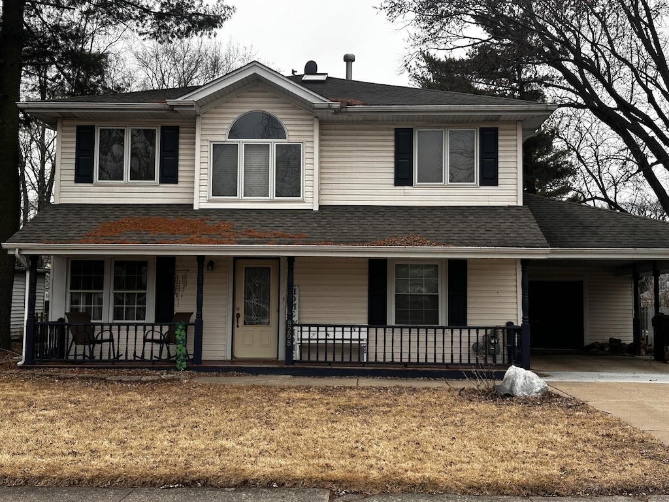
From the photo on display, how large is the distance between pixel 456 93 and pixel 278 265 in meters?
5.67

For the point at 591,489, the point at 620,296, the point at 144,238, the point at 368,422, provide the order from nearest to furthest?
the point at 591,489 < the point at 368,422 < the point at 144,238 < the point at 620,296

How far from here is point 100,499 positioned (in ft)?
16.2

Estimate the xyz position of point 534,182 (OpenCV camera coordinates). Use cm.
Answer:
(838, -286, 2592)

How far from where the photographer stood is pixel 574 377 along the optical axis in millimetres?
11555

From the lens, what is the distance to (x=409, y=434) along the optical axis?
22.5ft

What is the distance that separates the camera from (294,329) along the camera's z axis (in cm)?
1196

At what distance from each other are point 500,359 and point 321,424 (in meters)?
5.94

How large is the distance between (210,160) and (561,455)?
29.7 feet

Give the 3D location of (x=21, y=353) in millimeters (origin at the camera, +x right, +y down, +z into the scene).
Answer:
(-7397, 2419, 14664)

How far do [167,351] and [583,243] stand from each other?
847 cm

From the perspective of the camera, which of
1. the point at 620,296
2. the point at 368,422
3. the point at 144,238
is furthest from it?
the point at 620,296

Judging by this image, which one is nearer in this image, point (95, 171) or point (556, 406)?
point (556, 406)

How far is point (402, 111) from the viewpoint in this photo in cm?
1245

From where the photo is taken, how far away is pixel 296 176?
12.8m

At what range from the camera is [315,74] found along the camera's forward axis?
16141 millimetres

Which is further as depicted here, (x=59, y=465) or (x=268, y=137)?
(x=268, y=137)

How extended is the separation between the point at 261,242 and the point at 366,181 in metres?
2.84

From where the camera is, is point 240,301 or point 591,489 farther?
point 240,301

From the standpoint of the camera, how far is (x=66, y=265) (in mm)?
12672

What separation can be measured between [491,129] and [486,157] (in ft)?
2.01

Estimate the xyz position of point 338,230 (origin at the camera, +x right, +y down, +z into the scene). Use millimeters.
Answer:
(69, -397, 11945)

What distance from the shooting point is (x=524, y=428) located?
7.15 meters
